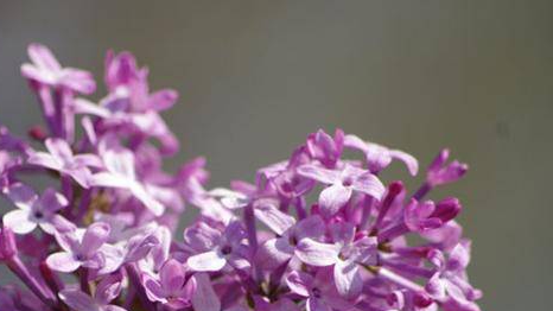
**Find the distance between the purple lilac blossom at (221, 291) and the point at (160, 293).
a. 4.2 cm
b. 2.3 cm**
b

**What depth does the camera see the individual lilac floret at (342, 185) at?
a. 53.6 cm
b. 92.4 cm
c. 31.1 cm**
c

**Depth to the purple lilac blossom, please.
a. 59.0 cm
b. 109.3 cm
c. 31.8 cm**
c

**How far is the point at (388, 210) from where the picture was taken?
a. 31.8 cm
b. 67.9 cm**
a

